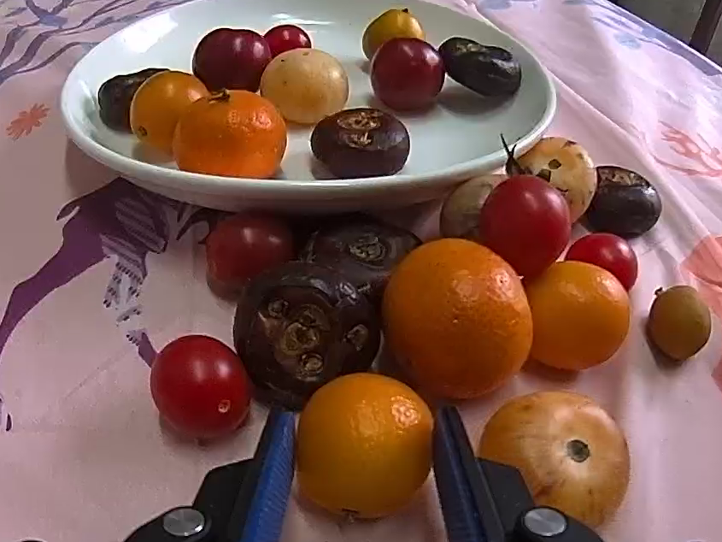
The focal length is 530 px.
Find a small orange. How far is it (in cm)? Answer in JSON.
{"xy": [366, 446], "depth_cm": 11.9}
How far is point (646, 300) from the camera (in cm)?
19.3
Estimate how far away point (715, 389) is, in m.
0.16
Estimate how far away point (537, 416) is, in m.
0.13
